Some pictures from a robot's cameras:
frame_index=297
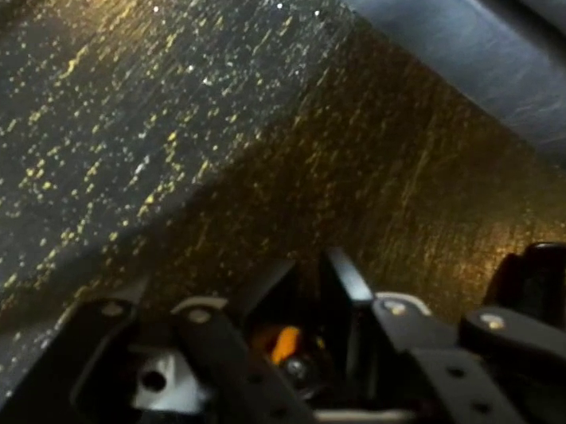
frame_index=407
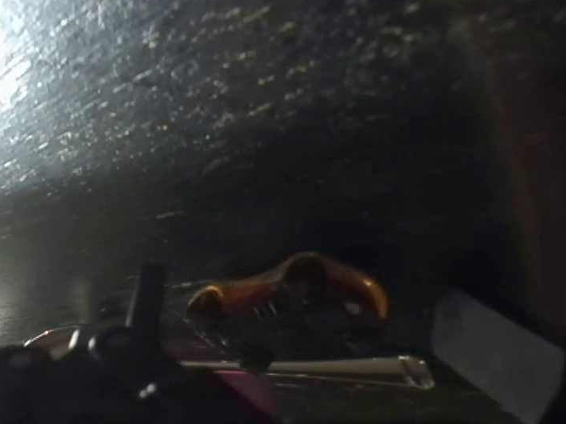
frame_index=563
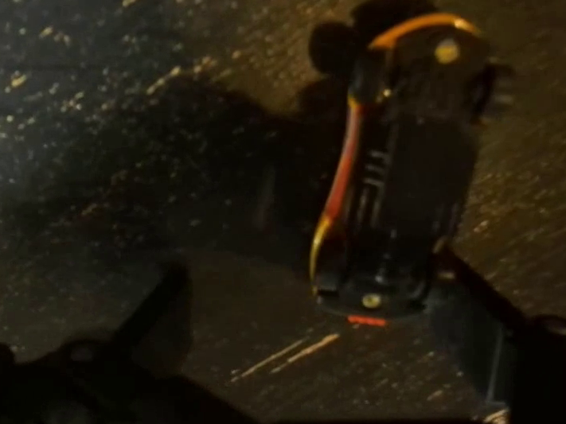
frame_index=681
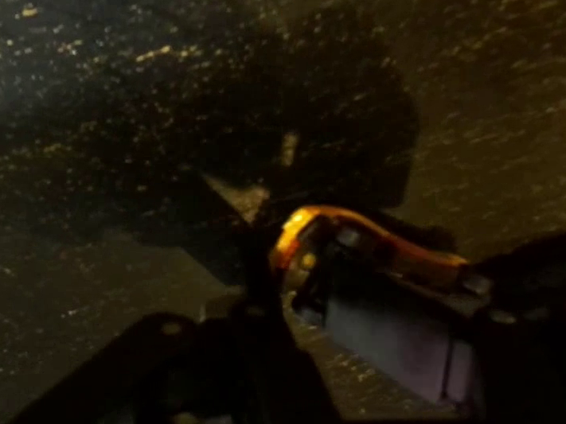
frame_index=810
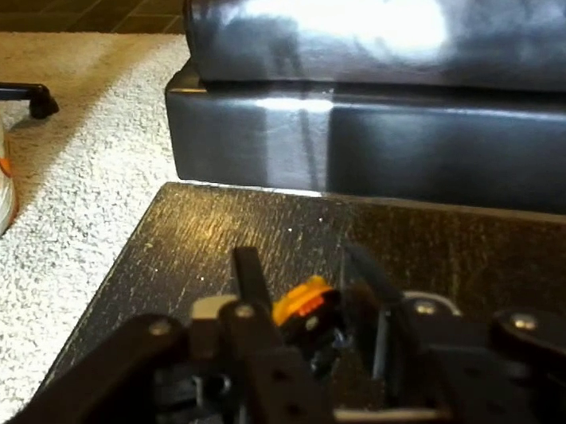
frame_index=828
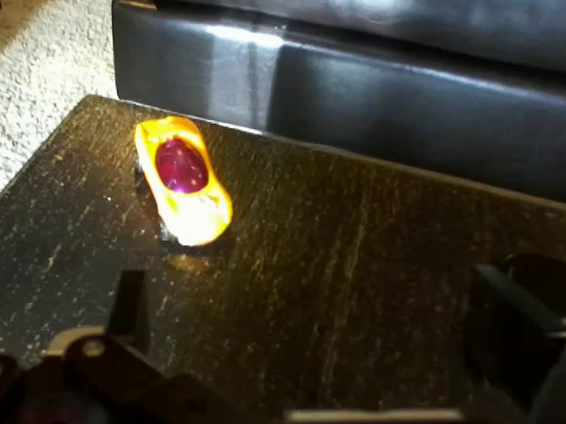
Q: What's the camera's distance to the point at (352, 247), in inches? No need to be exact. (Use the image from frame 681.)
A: The point at (352, 247) sits about 6in away.
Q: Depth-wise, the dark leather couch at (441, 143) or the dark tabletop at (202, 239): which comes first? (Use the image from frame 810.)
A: The dark tabletop is closer.
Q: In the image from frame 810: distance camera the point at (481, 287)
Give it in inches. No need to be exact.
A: Depth: 11in.
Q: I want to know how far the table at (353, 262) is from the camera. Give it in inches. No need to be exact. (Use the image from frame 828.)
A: The depth is 10in.
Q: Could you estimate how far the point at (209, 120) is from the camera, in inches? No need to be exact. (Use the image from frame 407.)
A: Close to 6in.
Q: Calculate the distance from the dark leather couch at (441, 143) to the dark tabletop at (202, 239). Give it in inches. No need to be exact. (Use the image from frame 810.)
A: About 18in.
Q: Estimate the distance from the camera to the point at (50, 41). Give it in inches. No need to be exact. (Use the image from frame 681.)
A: It's about 5in away.
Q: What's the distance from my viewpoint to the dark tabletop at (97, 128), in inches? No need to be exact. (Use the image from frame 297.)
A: Close to 7in.
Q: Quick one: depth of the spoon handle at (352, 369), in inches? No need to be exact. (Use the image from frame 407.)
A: Close to 8in.
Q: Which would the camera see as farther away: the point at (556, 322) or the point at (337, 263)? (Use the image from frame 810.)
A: Looks like the point at (337, 263).
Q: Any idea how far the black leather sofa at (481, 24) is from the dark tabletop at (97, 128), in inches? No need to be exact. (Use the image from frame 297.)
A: Close to 21in.
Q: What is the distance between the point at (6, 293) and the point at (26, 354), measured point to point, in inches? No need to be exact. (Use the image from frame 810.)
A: About 5in, straight-line.
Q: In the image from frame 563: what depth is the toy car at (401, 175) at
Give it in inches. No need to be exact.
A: 5in from the camera.
